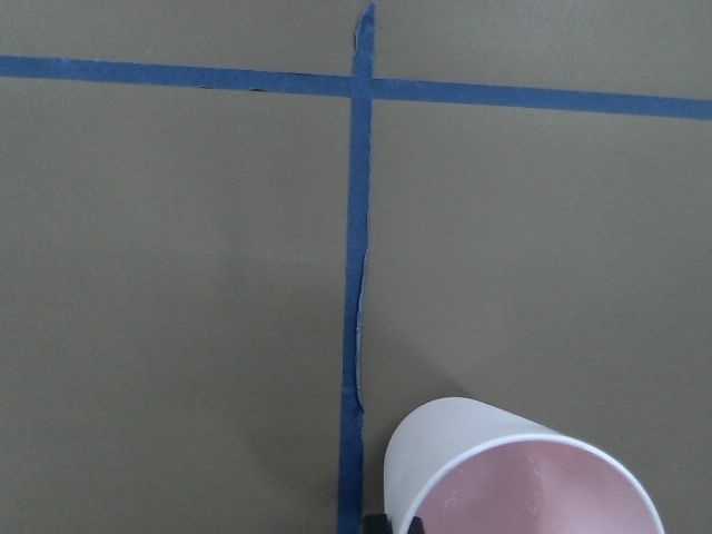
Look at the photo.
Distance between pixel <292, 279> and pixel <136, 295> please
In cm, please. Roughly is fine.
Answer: Roughly 7 centimetres.
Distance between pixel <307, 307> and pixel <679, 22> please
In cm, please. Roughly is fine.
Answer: Roughly 23 centimetres.
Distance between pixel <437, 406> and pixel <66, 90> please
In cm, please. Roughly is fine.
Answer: Roughly 21 centimetres.
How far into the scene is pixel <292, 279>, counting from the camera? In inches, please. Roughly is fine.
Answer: Roughly 9 inches.
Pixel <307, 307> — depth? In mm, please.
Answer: Roughly 225 millimetres.
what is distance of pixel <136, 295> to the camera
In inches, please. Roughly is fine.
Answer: Roughly 9 inches.
